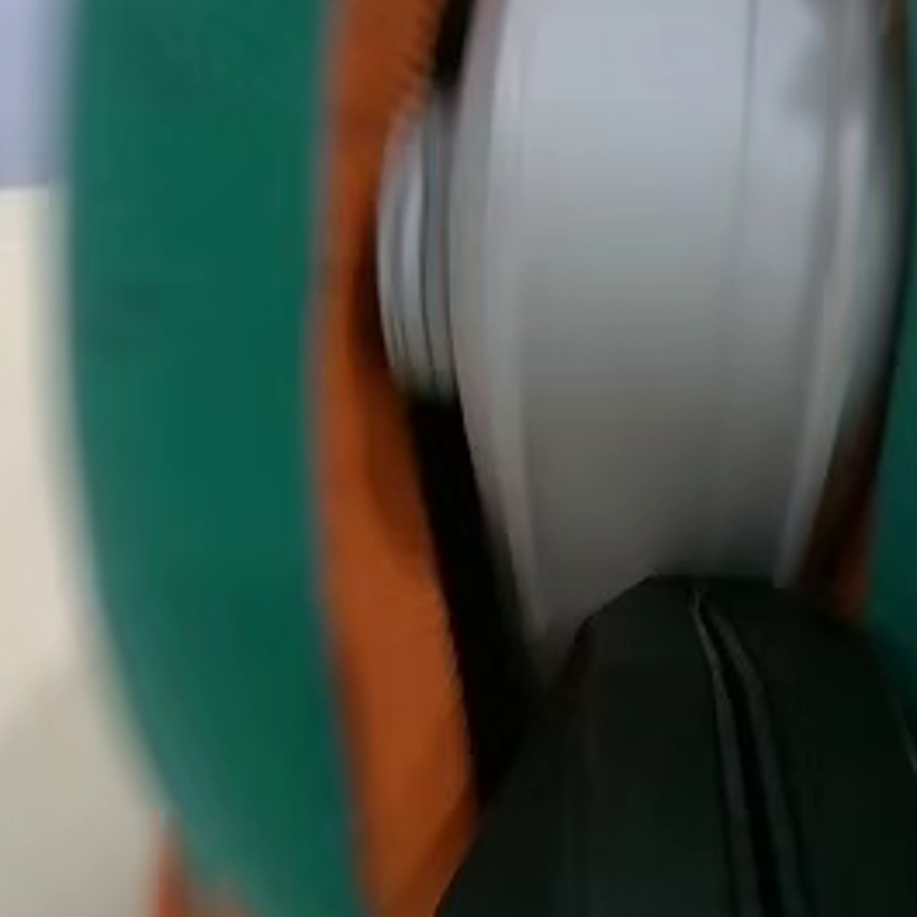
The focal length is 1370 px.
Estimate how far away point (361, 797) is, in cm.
8.2
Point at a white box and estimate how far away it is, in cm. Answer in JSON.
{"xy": [655, 261], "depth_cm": 7.7}
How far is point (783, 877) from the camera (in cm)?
6.4
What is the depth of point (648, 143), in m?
0.075
